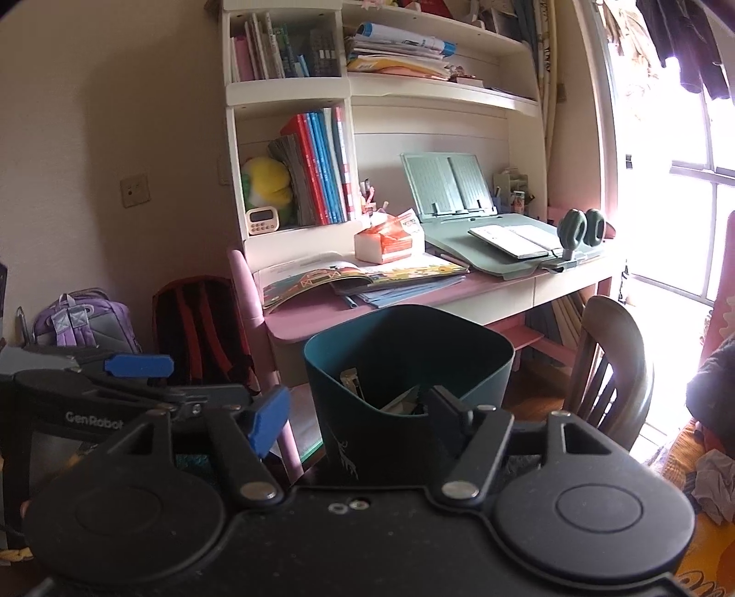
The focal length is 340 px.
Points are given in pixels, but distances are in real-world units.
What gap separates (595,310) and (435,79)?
2.594 ft

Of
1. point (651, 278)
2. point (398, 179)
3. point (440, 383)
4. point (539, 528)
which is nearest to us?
point (539, 528)

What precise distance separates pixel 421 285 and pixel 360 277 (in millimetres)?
115

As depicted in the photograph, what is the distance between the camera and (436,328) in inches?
20.36

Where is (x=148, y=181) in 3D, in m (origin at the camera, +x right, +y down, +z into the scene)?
(-0.601, -0.375, 0.784)

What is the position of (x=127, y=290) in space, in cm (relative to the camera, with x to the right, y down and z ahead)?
(-68.7, -6.6, 83.8)

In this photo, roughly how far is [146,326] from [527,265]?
40.40 inches

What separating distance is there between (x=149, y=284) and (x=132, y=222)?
0.615 ft

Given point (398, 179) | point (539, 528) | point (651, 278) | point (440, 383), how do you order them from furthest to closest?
point (651, 278) → point (398, 179) → point (440, 383) → point (539, 528)

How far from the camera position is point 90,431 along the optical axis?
105mm

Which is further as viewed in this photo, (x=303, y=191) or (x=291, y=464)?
(x=303, y=191)

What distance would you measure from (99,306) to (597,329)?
3.412ft

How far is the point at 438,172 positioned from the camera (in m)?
0.99

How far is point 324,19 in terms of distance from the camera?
655 millimetres

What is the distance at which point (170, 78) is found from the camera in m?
0.70

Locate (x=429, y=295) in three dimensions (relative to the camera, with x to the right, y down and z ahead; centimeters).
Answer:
(11.8, -3.0, 57.9)

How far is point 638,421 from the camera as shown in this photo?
27.8cm

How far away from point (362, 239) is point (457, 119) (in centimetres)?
75.6

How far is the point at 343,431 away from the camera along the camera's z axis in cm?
37.9

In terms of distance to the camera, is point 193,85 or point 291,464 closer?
point 291,464

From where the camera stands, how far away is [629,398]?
290 mm

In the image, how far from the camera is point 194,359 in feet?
2.86

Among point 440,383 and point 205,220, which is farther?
point 205,220
